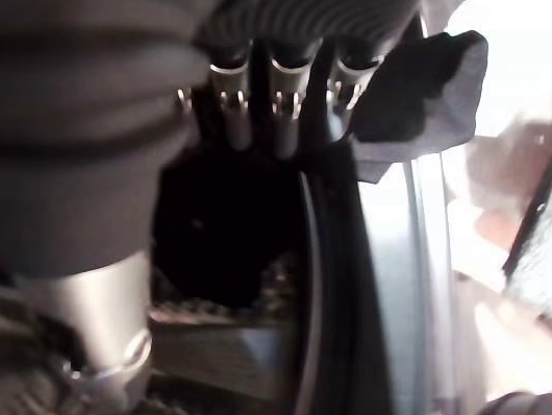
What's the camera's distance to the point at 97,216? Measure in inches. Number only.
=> 2.5
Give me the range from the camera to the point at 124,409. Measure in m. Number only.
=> 0.096
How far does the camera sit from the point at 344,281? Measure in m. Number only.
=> 0.156
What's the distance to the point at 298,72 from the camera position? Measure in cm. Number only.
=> 11.1
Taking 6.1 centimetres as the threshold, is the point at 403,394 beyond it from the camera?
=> Yep
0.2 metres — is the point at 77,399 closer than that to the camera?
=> Yep
